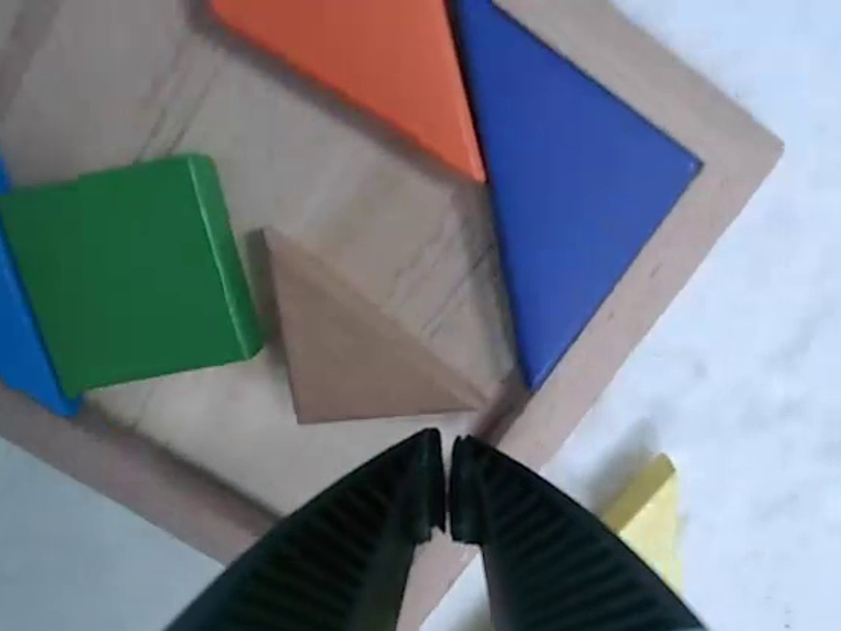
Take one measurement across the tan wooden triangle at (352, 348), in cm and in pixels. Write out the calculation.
Real size ~ 2.5 cm
Opposite edges: (297, 416), (383, 311)
Size in pixels = sqrt((383 - 297)**2 + (416 - 311)**2) = 136 px
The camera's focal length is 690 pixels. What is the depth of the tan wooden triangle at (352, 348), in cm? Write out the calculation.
Distance = focal length * real size / size in pixels = 690 * 2.5 / 136 = 12.7 cm
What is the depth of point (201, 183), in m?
0.118
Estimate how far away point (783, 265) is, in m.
0.126
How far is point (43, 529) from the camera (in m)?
0.142
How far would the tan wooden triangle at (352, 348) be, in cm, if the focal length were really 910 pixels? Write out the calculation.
Distance = focal length * real size / size in pixels = 910 * 2.5 / 136 = 16.7 cm
